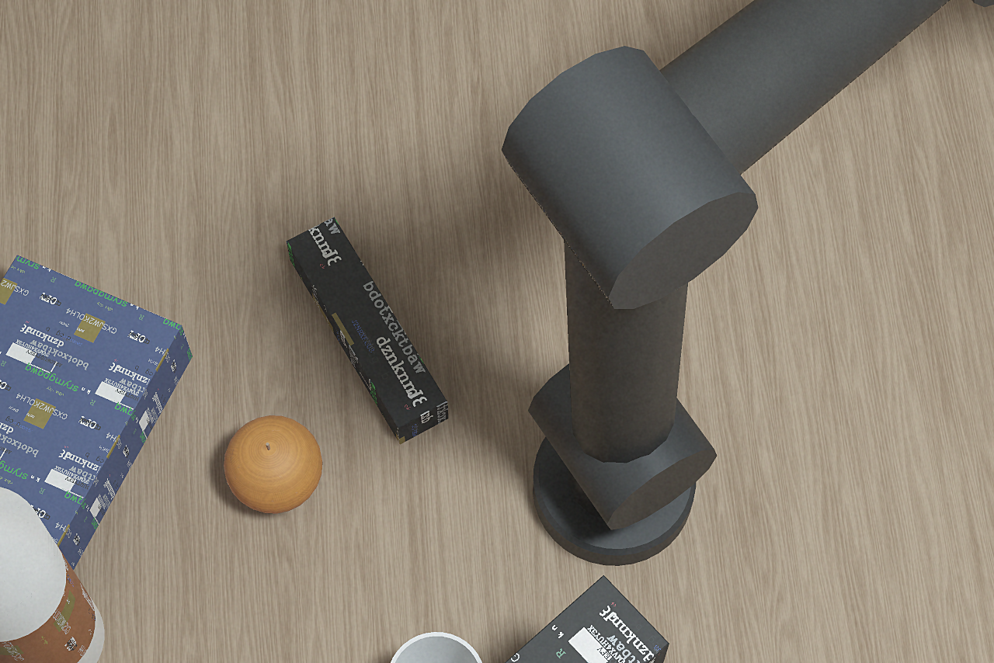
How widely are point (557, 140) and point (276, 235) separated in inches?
26.51

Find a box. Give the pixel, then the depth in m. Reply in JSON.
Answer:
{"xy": [77, 394], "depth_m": 1.587}

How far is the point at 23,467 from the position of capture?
5.127 ft

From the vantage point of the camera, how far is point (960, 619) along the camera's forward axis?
5.195 feet

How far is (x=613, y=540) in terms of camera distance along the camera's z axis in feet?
5.157

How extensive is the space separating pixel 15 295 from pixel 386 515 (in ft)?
1.125

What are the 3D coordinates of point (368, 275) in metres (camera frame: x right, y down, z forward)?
(-0.104, -0.046, 1.658)

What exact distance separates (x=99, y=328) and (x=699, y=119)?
67.0 cm

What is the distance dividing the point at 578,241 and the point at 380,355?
22.25 inches

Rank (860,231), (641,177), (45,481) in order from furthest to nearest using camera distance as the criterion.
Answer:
(860,231), (45,481), (641,177)

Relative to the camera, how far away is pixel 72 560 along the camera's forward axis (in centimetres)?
158.5

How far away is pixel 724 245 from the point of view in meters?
1.123

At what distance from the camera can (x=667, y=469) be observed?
144.9 centimetres

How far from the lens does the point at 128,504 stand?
63.77 inches

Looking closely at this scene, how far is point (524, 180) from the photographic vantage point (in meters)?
1.109

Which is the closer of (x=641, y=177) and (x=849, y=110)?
(x=641, y=177)

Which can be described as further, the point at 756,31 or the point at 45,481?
the point at 45,481

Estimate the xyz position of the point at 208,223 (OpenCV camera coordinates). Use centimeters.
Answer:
(-24.3, -9.1, 172.0)
